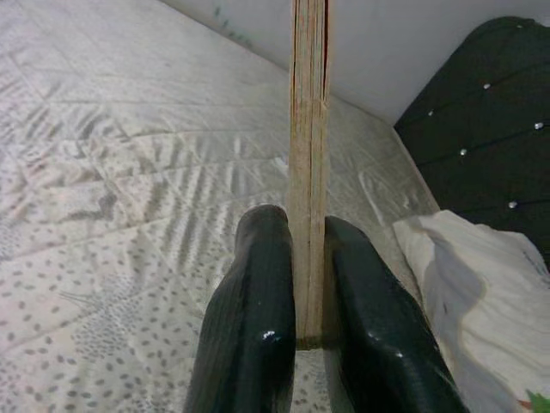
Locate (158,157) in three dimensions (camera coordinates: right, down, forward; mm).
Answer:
(-215, -86, 617)

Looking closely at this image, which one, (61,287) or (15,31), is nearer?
(61,287)

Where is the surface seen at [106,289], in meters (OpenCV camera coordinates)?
(-0.206, 0.098, 0.411)

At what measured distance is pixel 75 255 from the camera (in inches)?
16.64

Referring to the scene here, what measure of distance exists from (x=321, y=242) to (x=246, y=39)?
4.416 feet

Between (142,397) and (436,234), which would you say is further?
(436,234)

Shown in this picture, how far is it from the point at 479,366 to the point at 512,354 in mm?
52

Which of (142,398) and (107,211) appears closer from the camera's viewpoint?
(142,398)

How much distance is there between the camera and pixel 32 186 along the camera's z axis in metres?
0.459

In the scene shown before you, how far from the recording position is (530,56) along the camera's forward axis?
1020 millimetres

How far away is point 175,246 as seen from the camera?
0.504 metres

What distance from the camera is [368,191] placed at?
959mm

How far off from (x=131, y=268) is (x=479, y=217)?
936mm

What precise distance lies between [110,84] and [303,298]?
75.4cm

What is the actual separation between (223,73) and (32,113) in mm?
566

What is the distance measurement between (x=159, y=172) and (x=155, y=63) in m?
0.400

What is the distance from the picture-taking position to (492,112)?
106.7 centimetres

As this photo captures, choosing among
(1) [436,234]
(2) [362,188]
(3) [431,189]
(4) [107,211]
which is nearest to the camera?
(4) [107,211]

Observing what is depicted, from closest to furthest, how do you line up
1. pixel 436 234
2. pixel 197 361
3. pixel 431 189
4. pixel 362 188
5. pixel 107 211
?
pixel 197 361 < pixel 107 211 < pixel 436 234 < pixel 362 188 < pixel 431 189

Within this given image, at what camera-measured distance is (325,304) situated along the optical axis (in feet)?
0.257

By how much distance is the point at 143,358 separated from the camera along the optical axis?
38.1 cm

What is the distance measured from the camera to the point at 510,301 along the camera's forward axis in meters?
0.604

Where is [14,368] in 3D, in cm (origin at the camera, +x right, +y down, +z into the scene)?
(-24.5, 14.9, 32.1)
